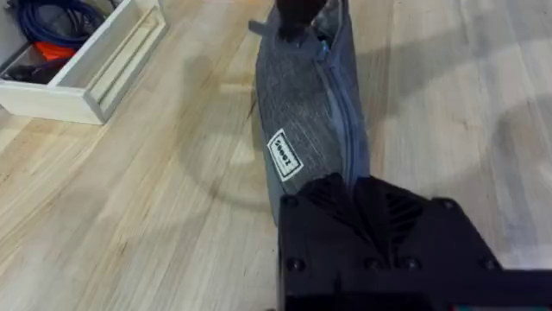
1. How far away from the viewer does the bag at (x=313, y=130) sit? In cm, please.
~22.3 cm.
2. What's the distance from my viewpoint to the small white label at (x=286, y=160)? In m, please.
~0.233 m.
